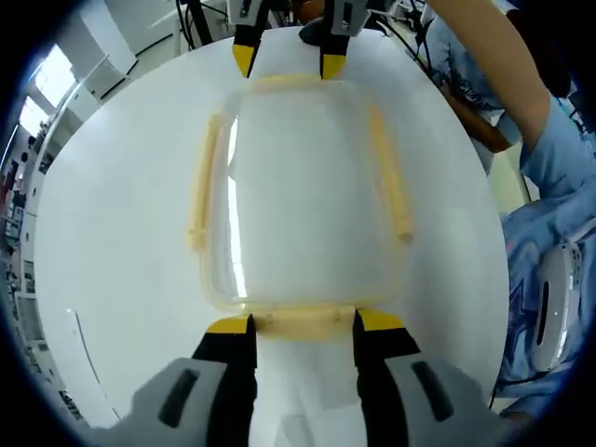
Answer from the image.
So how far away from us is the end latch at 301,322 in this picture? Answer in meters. Approx. 0.105 m
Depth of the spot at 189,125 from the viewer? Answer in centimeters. Approx. 16.0 cm
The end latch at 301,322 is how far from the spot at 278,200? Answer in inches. Approx. 3.3 in
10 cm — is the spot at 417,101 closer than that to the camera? No
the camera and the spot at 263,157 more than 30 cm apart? No
